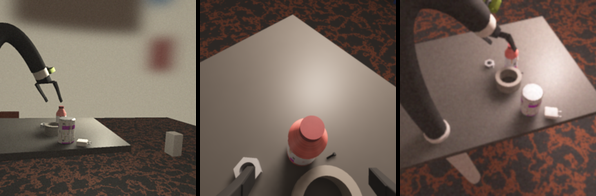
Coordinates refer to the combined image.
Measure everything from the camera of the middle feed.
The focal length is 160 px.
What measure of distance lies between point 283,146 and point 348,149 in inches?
5.05

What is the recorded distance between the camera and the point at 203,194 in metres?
0.260

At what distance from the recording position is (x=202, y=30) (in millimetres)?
1672

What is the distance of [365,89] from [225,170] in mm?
344

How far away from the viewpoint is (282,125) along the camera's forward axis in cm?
32.5

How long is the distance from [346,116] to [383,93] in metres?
0.124

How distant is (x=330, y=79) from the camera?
394mm

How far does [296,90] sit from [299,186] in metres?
0.202

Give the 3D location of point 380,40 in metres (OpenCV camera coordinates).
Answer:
(0.972, -0.682, 1.833)

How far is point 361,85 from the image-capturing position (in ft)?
1.286

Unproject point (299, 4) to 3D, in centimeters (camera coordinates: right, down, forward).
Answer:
(1.5, -120.8, 205.0)

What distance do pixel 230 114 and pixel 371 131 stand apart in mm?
296

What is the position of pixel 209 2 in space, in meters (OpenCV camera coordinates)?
(-1.032, -1.121, 1.910)

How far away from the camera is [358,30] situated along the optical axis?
1.892 metres

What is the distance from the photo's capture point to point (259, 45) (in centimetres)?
43.2

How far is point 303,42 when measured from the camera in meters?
0.452

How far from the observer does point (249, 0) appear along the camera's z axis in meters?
1.995
